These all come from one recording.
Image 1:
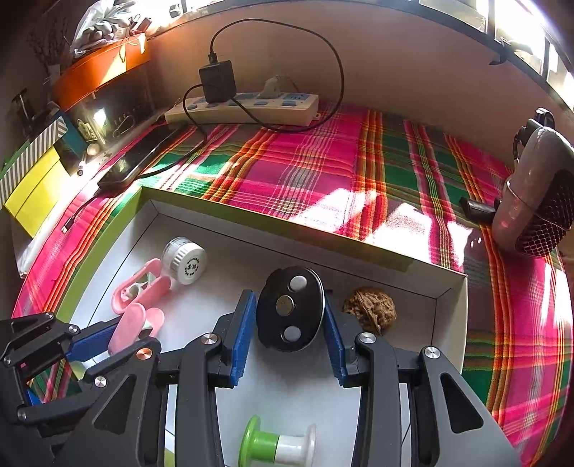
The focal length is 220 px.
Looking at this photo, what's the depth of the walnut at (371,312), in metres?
~0.099 m
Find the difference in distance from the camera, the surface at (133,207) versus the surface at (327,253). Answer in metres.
~0.022 m
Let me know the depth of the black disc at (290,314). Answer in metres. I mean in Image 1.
~0.105 m
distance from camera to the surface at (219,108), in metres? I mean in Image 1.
~0.271 m
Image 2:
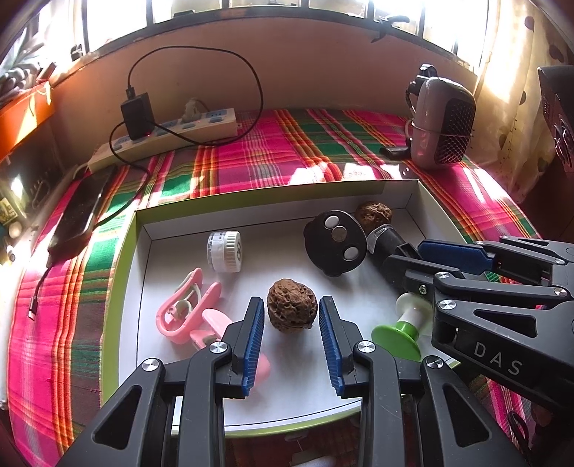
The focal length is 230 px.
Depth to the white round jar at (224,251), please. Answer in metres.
~0.134 m
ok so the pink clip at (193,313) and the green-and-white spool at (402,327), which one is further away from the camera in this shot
the pink clip
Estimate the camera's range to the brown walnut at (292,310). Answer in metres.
~0.111 m
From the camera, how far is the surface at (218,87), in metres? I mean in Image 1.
~0.264 m
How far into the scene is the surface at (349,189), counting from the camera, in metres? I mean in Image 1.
~0.184 m
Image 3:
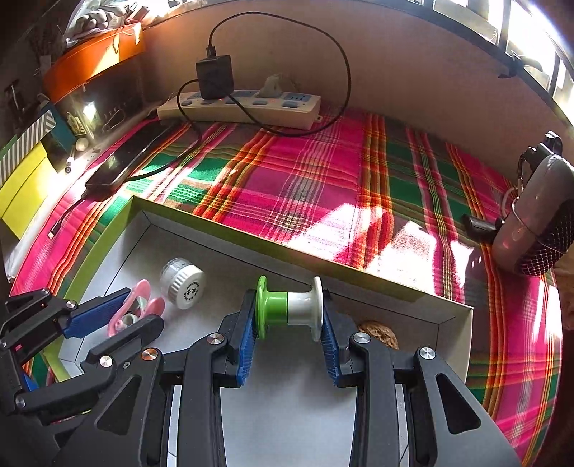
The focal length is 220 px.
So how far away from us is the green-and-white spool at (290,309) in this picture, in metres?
~0.098 m
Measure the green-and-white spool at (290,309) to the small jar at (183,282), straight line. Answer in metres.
~0.059 m
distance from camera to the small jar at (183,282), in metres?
~0.108 m
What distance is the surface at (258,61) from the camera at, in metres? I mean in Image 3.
~0.281 m
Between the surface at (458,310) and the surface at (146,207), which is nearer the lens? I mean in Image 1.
the surface at (458,310)
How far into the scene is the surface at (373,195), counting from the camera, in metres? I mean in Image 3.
~0.187 m
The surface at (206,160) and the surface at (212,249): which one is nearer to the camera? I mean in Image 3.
the surface at (212,249)
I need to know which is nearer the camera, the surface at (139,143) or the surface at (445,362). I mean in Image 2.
the surface at (445,362)
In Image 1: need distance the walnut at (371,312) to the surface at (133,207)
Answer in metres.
~0.184 m
